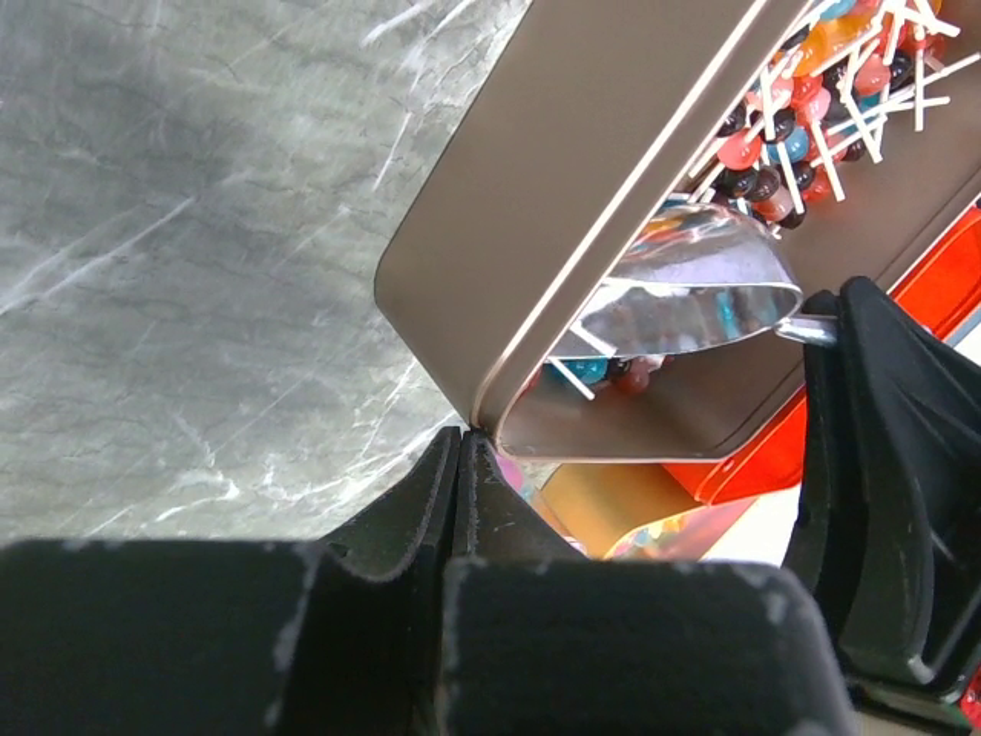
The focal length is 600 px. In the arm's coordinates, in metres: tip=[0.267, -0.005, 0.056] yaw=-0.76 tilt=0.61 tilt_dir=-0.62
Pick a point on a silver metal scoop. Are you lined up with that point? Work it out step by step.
Silver metal scoop: at (702, 282)
Where the gripper would land if lowered vertically: (372, 327)
Error right in the picture ~ 0.074 m
Error up in the picture ~ 0.021 m
Picture right, in the arm's axes = (cos(yaw), sin(yaw)) = (cos(-0.76), sin(-0.76)) = (0.725, -0.689)
Picture up, in the arm's axes = (-sin(yaw), cos(yaw)) = (0.689, 0.725)
Move = error right * picture right + error up * picture up = 0.074 * (0.725, -0.689) + 0.021 * (0.689, 0.725) = (0.068, -0.036) m
New position = tip + move = (0.267, -0.005) + (0.068, -0.036) = (0.335, -0.041) m
Length of the move = sqrt(0.068**2 + (-0.036)**2) = 0.077 m
Lined up (within 0.02 m)? 0.077 >= 0.02, so no
